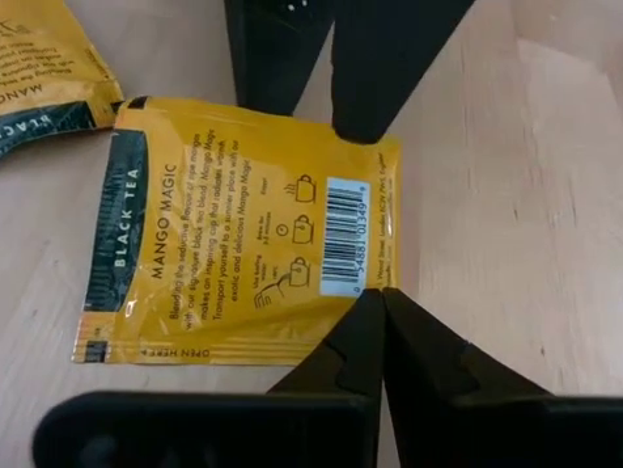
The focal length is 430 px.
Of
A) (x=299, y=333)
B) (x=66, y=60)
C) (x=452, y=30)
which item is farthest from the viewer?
(x=66, y=60)

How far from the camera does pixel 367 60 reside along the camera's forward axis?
8.5 centimetres

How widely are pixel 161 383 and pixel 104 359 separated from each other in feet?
0.044

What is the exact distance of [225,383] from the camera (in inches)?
3.92

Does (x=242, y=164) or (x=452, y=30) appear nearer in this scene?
(x=452, y=30)

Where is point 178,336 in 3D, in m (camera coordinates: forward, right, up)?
(0.098, -0.030, -0.023)

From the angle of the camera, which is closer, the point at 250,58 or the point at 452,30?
the point at 452,30

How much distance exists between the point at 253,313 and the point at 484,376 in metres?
0.056

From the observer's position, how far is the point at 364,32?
0.080m

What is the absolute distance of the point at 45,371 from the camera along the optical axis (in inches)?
3.85

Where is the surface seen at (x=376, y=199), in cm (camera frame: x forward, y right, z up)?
(11.1, 1.7, 0.9)

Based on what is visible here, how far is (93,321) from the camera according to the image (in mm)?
95

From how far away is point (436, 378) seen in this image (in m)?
0.062

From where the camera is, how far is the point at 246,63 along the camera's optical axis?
4.30 inches

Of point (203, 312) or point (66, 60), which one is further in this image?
point (66, 60)

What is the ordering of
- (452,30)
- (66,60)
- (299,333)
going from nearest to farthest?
(452,30)
(299,333)
(66,60)

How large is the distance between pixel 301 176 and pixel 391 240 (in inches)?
1.12

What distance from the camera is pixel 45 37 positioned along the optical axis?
12.8 cm

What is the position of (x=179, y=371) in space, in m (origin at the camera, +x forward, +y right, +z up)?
(0.099, -0.030, -0.032)

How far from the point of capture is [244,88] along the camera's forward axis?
0.112 m

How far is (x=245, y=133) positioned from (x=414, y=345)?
66 mm

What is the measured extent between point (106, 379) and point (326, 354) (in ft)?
0.187
